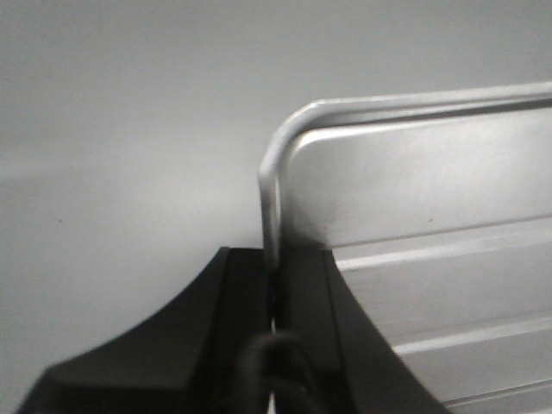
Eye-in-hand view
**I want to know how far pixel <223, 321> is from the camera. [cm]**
8.4 cm.

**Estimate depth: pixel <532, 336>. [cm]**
15.3 cm.

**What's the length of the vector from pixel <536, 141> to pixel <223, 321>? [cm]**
10.1 cm.

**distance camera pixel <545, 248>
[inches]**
5.2 in.

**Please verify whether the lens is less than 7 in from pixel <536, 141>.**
Yes.

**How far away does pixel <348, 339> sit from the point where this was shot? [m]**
0.075 m.

